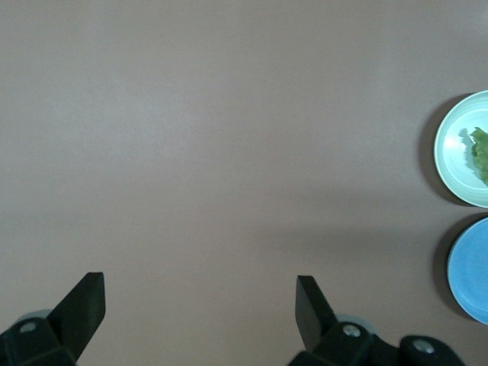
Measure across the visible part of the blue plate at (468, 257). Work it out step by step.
Physical span ≈ 14.5 cm
Opposite edges: (467, 228), (467, 313)
Span in the image = 313 - 228 = 85 px
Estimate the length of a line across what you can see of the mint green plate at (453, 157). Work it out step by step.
Physical span ≈ 16.4 cm
Opposite edges: (461, 101), (461, 198)
Span in the image = 198 - 101 = 97 px
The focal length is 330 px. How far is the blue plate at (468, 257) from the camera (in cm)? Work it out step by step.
Depth = focal length × physical span / span in the image = 330 × 14.5 / 85 = 56.3 cm
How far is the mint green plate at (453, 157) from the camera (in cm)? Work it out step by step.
Depth = focal length × physical span / span in the image = 330 × 16.4 / 97 = 55.8 cm
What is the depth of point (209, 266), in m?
0.575
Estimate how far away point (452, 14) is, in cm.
55.0
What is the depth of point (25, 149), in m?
0.583
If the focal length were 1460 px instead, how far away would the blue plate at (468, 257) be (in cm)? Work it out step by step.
Depth = focal length × physical span / span in the image = 1460 × 14.5 / 85 = 249.1 cm
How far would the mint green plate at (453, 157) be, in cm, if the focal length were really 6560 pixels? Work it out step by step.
Depth = focal length × physical span / span in the image = 6560 × 16.4 / 97 = 1109.1 cm
